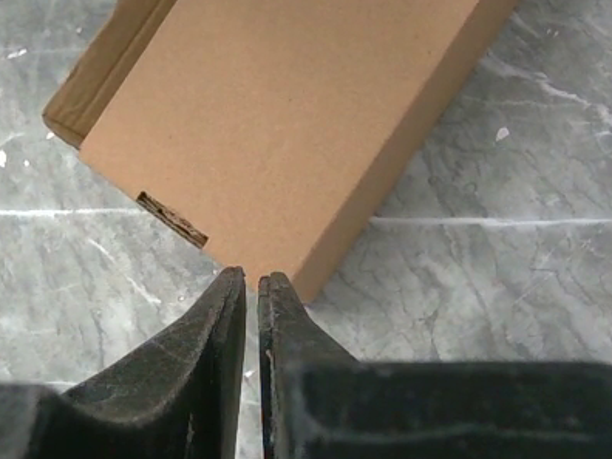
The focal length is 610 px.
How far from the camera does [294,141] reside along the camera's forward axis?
19.3cm

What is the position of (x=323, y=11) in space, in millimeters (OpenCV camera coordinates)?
(6, -71, 196)

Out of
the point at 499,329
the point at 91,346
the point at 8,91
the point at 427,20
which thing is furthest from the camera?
the point at 8,91

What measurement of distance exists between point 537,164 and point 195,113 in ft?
0.413

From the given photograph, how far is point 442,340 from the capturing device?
22.7 centimetres

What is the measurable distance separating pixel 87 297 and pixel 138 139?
94 mm

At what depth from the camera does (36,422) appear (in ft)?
0.124

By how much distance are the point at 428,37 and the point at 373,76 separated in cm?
2.1

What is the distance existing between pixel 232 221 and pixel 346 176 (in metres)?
0.039

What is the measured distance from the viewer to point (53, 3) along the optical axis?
11.28 inches

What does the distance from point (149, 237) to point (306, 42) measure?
0.370ft

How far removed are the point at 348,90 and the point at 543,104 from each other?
84 mm

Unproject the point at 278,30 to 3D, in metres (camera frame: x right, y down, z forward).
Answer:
(-0.009, -0.066, 0.198)

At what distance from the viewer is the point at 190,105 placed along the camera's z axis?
200 mm

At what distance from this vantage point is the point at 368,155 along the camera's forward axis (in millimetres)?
188

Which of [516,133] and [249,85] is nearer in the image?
[249,85]

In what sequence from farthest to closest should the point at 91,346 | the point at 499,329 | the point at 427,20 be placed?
the point at 91,346 > the point at 499,329 > the point at 427,20

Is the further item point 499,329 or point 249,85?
point 499,329

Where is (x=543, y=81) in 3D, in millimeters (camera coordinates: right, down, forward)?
(89, -56, 230)

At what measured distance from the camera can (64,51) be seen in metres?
0.282

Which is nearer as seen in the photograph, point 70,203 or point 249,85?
point 249,85

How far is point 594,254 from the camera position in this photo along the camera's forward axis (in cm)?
21.9

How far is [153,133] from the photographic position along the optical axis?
0.659ft
